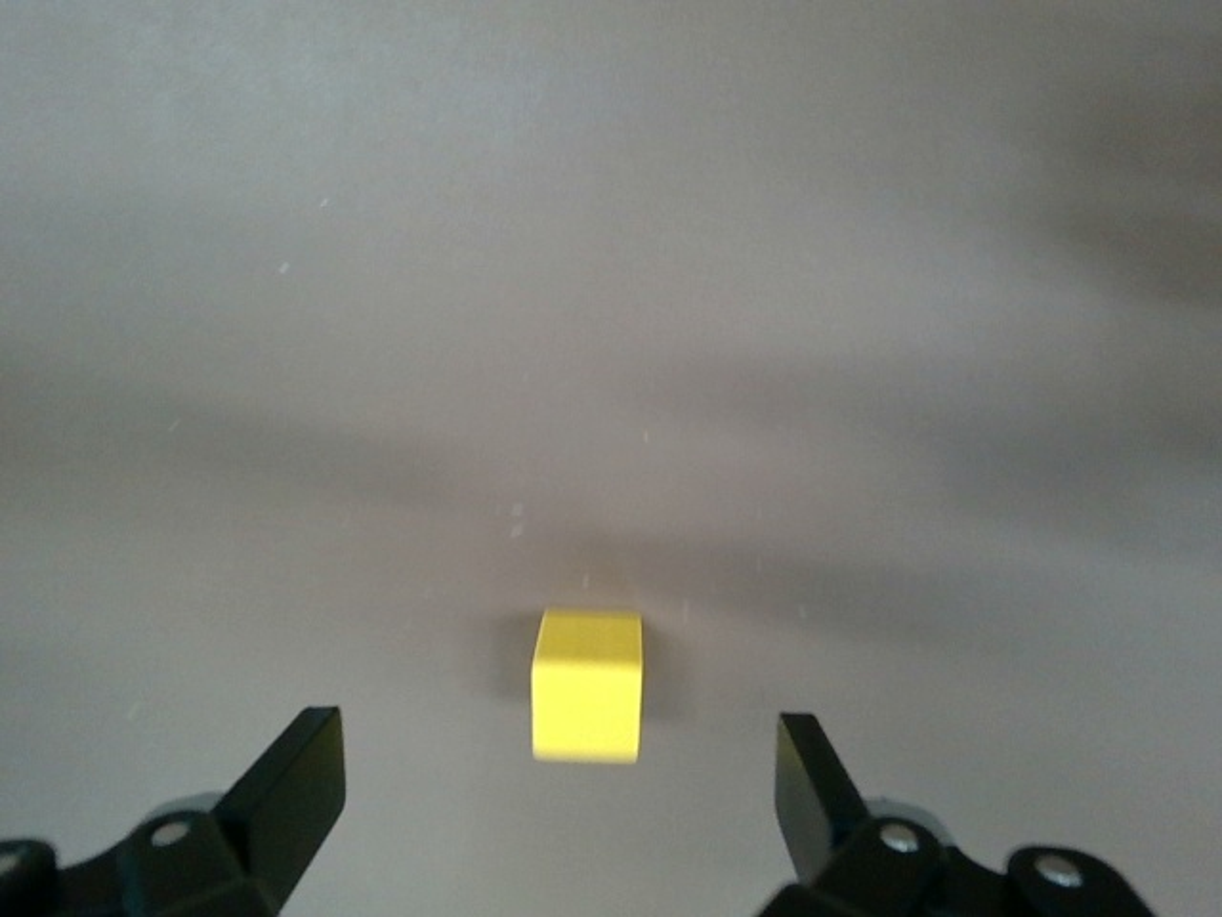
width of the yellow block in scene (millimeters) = 49
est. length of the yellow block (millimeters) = 70
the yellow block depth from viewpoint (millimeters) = 333
